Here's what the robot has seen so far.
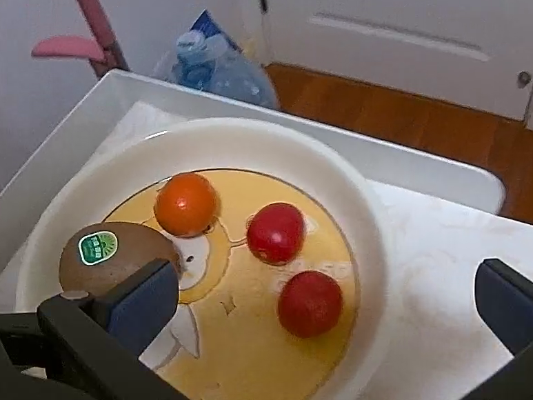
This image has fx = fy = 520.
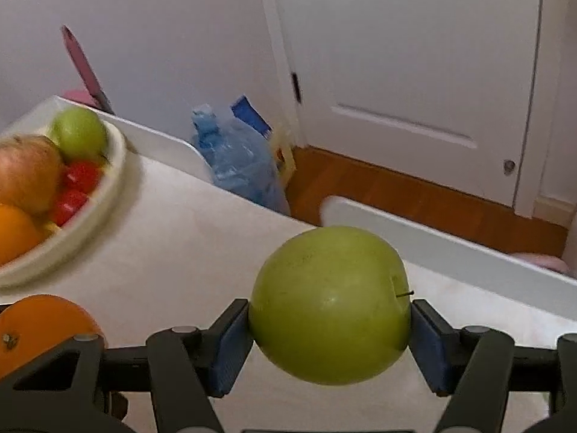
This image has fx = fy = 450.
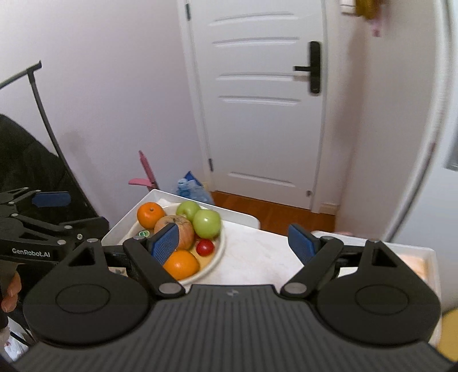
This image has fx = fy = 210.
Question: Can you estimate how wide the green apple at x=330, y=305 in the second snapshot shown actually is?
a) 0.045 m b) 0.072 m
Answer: a

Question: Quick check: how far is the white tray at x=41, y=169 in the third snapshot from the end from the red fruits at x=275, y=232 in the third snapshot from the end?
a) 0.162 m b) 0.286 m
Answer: a

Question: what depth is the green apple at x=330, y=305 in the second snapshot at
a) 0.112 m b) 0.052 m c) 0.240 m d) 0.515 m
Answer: a

